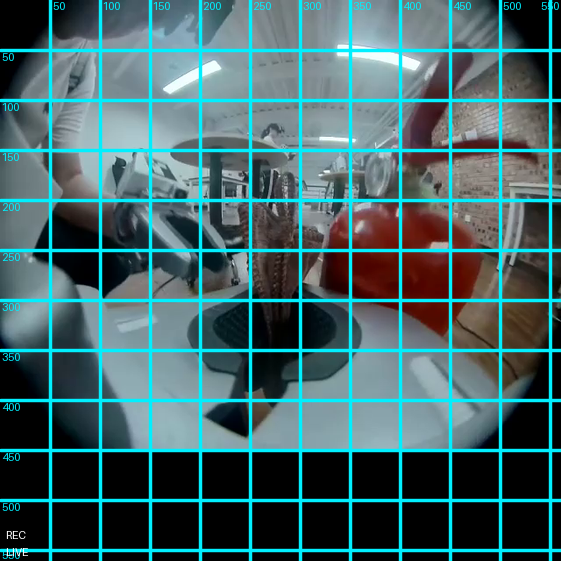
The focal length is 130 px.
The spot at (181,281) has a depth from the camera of 0.498 meters.
